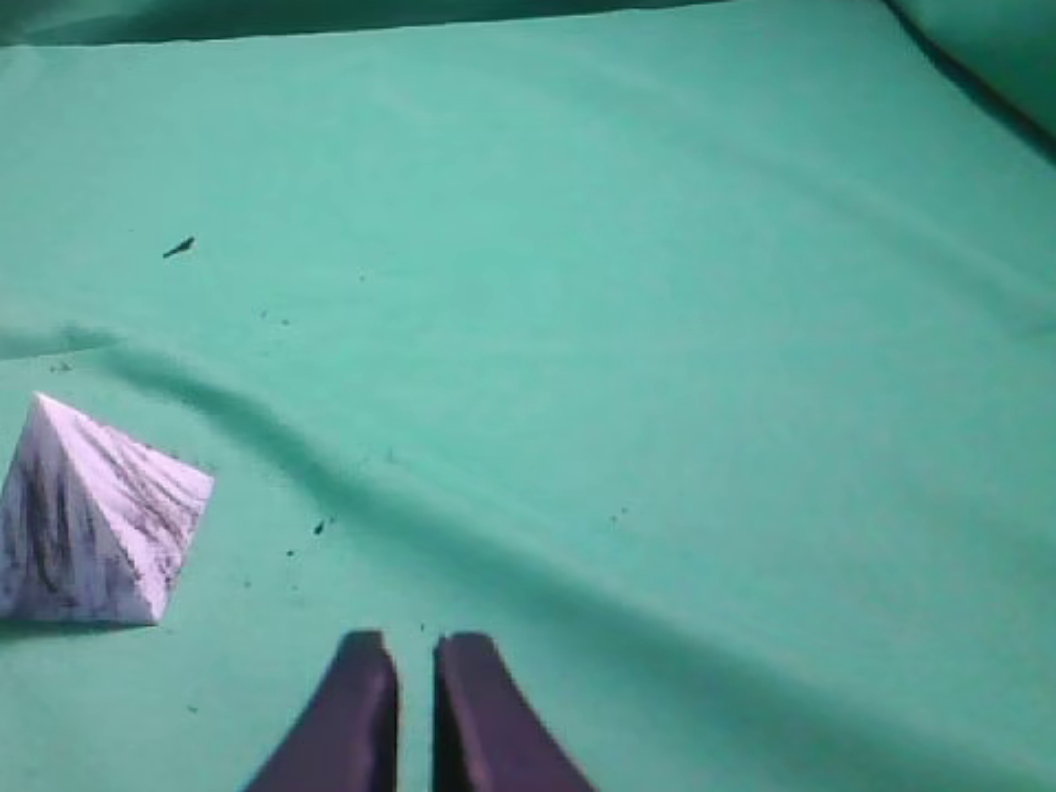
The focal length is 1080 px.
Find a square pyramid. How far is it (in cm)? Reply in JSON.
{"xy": [98, 512], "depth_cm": 29.9}
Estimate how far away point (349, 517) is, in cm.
32.6
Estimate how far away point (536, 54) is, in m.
0.574
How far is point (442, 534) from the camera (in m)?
0.318
